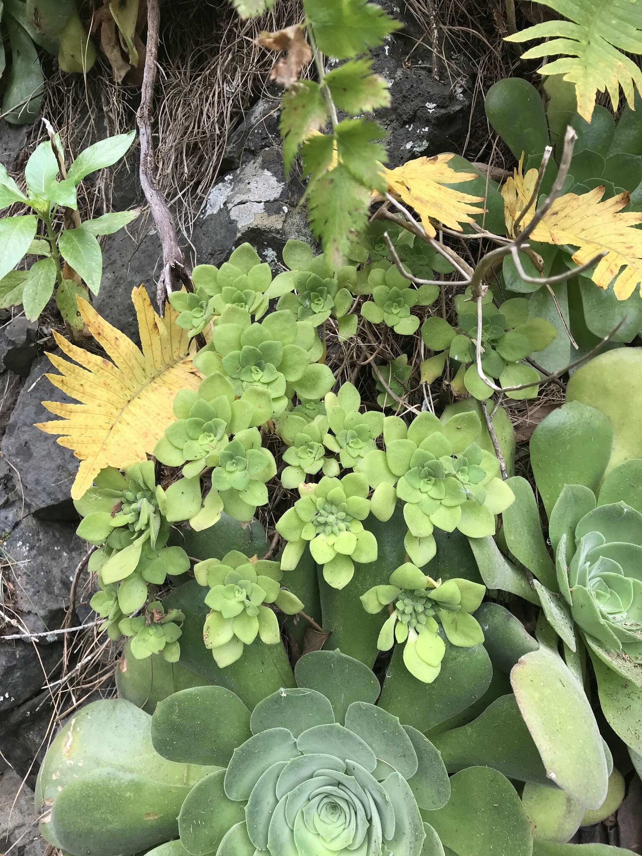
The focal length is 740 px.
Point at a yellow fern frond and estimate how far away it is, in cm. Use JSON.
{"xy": [118, 389], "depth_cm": 44.6}
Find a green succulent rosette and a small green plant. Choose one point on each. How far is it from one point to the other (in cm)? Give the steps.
Green succulent rosette: at (436, 480), depth ≈ 38.5 cm
Small green plant: at (495, 340), depth ≈ 43.9 cm
Gap in the image plane ≈ 9.0 cm
Depth gap = 43.9 − 38.5 = 5.4 cm
Distance = √(gap in the image plane² + depth gap²) = √(9.0² + 5.4²) = 10.5 cm
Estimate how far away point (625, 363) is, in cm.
45.4
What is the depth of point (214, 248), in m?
0.511
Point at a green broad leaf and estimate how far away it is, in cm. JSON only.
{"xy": [561, 726], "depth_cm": 35.5}
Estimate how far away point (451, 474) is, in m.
0.384
